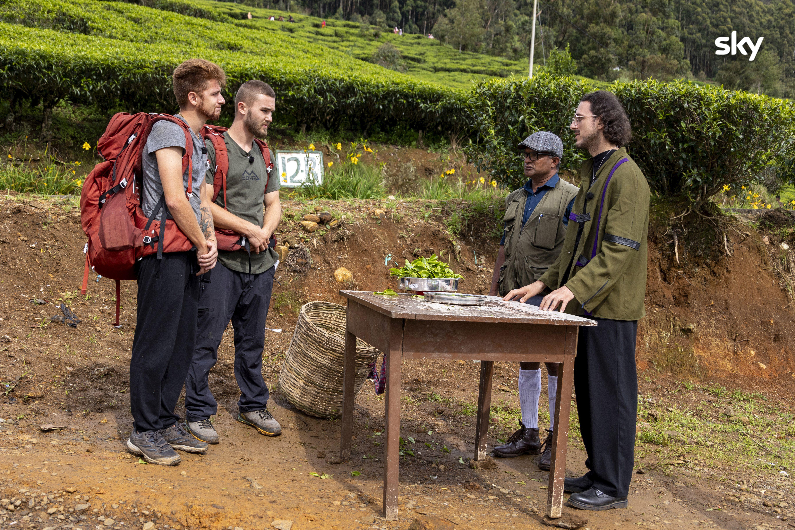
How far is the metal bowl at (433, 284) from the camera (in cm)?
341.4
